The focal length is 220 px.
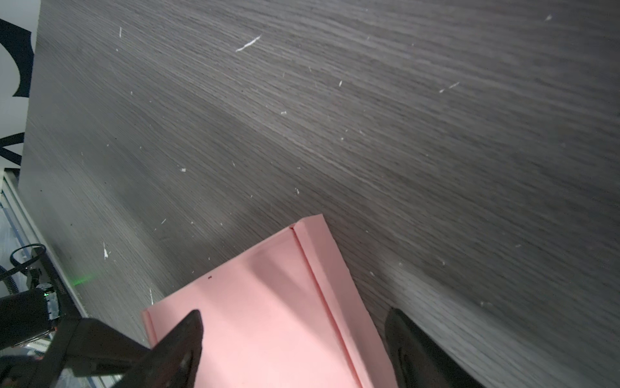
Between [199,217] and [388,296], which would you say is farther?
[199,217]

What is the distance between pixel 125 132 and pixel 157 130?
5.9cm

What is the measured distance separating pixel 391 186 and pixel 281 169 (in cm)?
7.5

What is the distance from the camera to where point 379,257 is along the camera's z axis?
13.1 cm

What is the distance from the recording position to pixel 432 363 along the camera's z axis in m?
0.064

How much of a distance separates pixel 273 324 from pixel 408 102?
0.448 ft

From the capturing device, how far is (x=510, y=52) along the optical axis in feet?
0.334

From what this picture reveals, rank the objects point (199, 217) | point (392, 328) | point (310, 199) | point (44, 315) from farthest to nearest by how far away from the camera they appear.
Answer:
point (44, 315) > point (199, 217) > point (310, 199) > point (392, 328)

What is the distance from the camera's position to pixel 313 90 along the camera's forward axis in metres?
0.145

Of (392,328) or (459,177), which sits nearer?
(392,328)

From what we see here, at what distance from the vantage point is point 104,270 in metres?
0.278

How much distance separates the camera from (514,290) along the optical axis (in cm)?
10.4

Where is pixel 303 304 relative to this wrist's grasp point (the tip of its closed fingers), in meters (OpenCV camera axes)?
(0.005, 0.000, 0.015)

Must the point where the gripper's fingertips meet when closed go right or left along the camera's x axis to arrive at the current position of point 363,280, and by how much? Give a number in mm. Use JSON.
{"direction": "right", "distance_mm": 43}

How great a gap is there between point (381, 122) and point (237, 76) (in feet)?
0.384

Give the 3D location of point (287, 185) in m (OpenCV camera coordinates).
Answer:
(-0.006, -0.007, 0.156)

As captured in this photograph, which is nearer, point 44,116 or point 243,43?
point 243,43

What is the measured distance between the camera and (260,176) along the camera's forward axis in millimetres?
167

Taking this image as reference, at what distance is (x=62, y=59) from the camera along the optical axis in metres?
0.308

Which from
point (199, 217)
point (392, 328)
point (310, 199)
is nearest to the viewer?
point (392, 328)

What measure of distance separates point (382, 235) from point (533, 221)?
0.217 ft

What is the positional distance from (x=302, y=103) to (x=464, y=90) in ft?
0.298

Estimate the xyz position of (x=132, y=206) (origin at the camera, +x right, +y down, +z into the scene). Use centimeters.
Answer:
(-18.3, 1.1, 24.4)

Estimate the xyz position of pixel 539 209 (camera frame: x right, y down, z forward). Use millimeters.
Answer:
(112, 6, 99)

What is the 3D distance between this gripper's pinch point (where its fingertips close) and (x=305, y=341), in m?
0.025

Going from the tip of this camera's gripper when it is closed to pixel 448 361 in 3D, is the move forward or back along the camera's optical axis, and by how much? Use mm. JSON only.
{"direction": "back", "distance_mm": 30}

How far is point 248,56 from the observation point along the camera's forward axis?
16.7 cm
